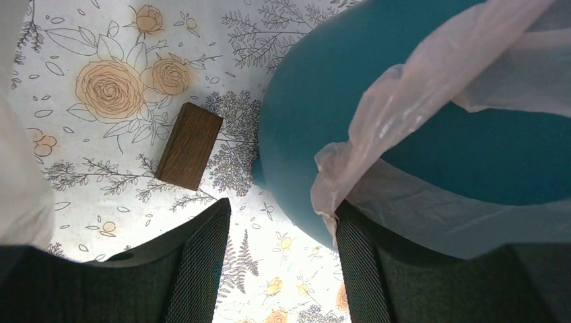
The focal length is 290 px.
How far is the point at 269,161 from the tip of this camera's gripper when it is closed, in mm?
54

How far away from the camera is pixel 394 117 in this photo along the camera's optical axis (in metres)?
0.10

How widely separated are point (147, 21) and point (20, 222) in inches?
5.85

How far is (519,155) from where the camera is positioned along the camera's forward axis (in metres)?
0.11

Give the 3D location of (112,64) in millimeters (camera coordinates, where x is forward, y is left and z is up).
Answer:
(190, 116, 66)

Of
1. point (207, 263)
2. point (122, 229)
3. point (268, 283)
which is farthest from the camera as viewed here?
point (268, 283)

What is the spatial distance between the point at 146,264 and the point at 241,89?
20.2cm

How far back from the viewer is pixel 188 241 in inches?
3.50

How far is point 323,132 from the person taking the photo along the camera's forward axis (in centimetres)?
14.4

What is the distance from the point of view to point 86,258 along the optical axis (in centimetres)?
19.1

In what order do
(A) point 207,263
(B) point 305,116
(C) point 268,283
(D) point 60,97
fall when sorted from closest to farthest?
(A) point 207,263 < (B) point 305,116 < (D) point 60,97 < (C) point 268,283

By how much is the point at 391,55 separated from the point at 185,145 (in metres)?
0.15

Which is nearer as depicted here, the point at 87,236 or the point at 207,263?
the point at 207,263

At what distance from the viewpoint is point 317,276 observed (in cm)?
31.9

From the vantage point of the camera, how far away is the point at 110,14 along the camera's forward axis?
0.19m

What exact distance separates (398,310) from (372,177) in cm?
7.0

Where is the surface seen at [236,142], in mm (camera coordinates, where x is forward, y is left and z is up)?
(247, 43, 19)

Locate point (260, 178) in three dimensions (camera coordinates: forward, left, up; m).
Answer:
(0.259, 0.023, -0.013)

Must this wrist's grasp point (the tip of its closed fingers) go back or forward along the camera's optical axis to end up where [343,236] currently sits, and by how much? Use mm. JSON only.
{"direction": "back", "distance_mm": 23}

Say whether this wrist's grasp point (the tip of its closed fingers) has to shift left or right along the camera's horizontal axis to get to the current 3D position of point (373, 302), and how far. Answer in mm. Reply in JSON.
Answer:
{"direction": "right", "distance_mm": 28}

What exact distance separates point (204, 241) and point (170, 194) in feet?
0.44

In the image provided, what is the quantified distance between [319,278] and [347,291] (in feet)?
0.70

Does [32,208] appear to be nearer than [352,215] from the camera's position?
No

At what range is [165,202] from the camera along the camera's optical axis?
0.22 meters

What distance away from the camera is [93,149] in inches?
7.42

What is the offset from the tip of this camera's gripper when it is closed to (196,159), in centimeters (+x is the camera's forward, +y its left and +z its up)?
(6.5, 6.5, 2.3)
